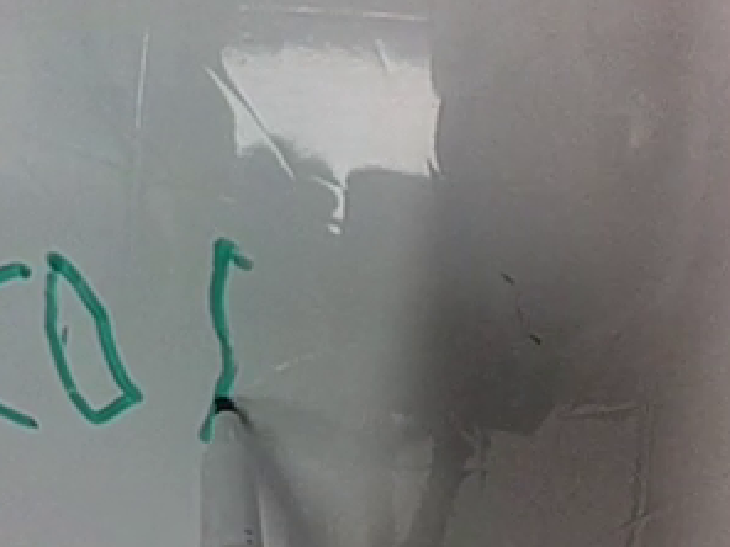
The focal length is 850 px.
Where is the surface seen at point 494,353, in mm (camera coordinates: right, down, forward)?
(19, 12, 126)

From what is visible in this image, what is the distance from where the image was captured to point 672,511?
0.427 feet

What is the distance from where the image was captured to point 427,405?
0.428ft

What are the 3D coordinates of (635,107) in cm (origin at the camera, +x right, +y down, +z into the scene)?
(3.7, -2.3, 11.2)

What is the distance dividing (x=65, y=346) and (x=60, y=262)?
0.01 metres

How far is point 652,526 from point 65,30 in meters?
0.12

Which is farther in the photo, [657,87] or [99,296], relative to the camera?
[99,296]

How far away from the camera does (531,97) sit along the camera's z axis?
4.48 inches

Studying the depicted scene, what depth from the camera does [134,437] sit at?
0.14 metres

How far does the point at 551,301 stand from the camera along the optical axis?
123mm

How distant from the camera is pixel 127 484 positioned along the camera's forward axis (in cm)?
14.4

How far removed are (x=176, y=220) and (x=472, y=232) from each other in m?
0.04

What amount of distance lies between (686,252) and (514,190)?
2.7 cm

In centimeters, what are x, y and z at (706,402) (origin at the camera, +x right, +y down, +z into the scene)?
(5.3, 1.9, 12.4)

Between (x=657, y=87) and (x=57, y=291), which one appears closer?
(x=657, y=87)

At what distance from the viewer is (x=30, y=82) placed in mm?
123

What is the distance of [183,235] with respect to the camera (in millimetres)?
128

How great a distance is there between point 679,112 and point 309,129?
0.05 metres

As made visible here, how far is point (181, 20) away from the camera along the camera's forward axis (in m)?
0.12

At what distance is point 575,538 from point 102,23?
0.11 meters
